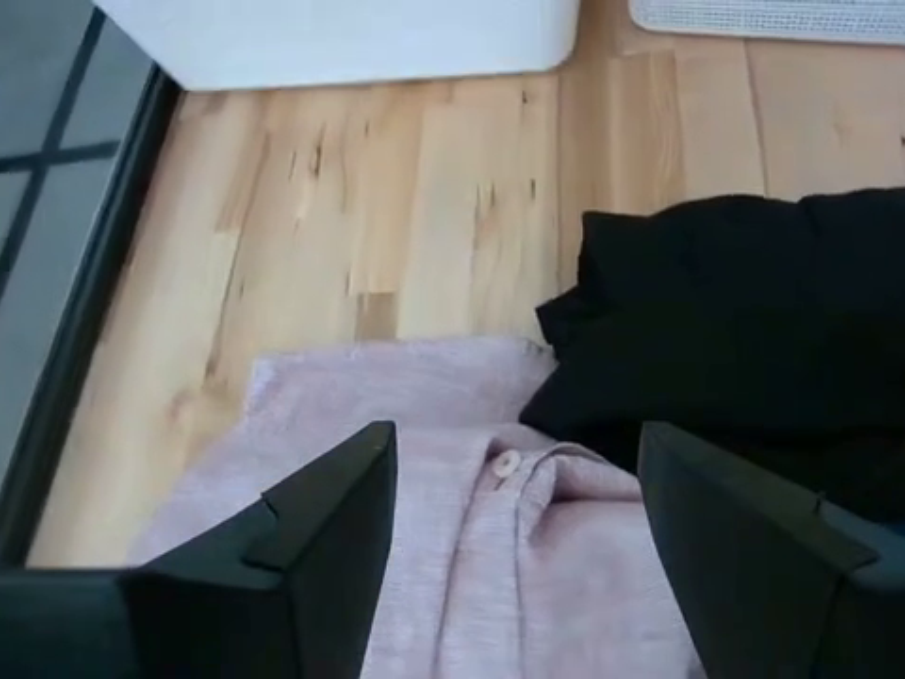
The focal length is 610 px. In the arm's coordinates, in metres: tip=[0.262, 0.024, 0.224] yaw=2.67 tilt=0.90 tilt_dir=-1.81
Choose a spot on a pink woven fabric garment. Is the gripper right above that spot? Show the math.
Pink woven fabric garment: at (526, 593)
Where the gripper would land: (597, 575)
Error right in the picture ≈ -0.026 m
Error up in the picture ≈ -0.006 m
Picture right, in the arm's axes = (cos(yaw), sin(yaw)) = (cos(2.67), sin(2.67)) = (-0.891, 0.454)
Picture up, in the arm's axes = (-sin(yaw), cos(yaw)) = (-0.454, -0.891)
Move = error right * picture right + error up * picture up = -0.026 * (-0.891, 0.454) + (-0.006) * (-0.454, -0.891) = (0.026, -0.006) m
New position = tip + move = (0.262, 0.024) + (0.026, -0.006) = (0.288, 0.018) m
Distance to move = sqrt(0.026^2 + (-0.006)^2) = 0.027 m
Lined up (within 0.02 m)? 0.027 >= 0.02, so no
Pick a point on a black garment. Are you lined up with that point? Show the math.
Black garment: at (815, 323)
Where the gripper would land: (597, 575)
Error right in the picture ≈ 0.097 m
Error up in the picture ≈ 0.091 m
Picture right, in the arm's axes = (cos(yaw), sin(yaw)) = (cos(2.67), sin(2.67)) = (-0.891, 0.454)
Picture up, in the arm's axes = (-sin(yaw), cos(yaw)) = (-0.454, -0.891)
Move = error right * picture right + error up * picture up = 0.097 * (-0.891, 0.454) + 0.091 * (-0.454, -0.891) = (-0.128, -0.037) m
New position = tip + move = (0.262, 0.024) + (-0.128, -0.037) = (0.134, -0.013) m
Distance to move = sqrt((-0.128)^2 + (-0.037)^2) = 0.133 m
Lined up (within 0.02 m)? 0.133 >= 0.02, so no
